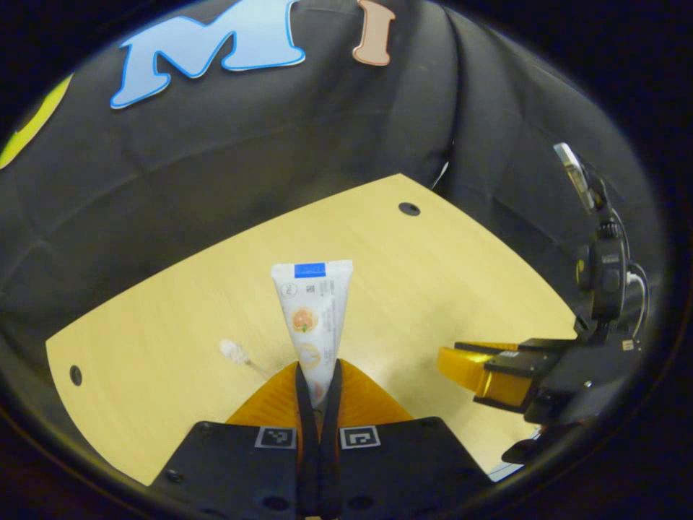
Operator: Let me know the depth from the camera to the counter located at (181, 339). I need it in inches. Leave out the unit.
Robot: 10.5
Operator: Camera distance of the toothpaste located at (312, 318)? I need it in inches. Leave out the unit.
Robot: 4.2
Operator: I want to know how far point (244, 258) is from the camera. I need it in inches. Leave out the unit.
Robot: 15.7
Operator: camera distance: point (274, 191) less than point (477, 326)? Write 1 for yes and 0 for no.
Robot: 0
